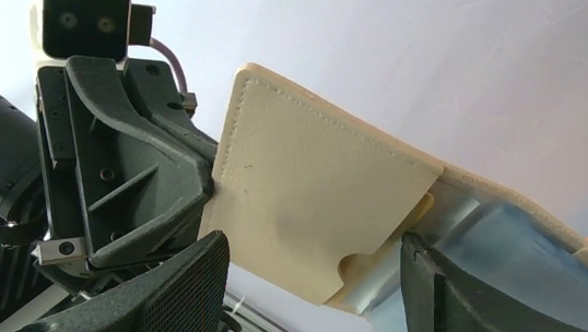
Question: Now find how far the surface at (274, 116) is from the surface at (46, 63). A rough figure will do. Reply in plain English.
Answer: Roughly 185 millimetres in a straight line.

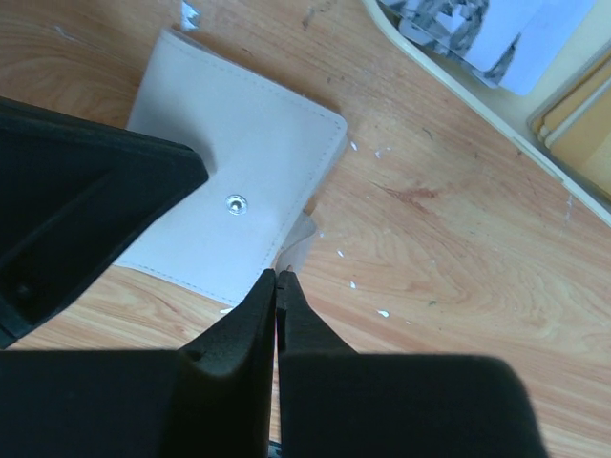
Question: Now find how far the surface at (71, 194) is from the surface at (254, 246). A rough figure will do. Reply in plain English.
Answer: Roughly 80 millimetres in a straight line.

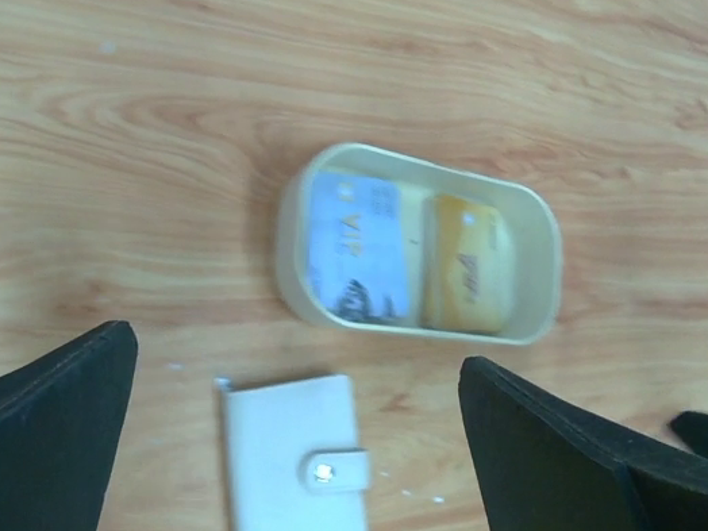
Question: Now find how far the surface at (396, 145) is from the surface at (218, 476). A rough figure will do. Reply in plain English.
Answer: Roughly 237 millimetres in a straight line.

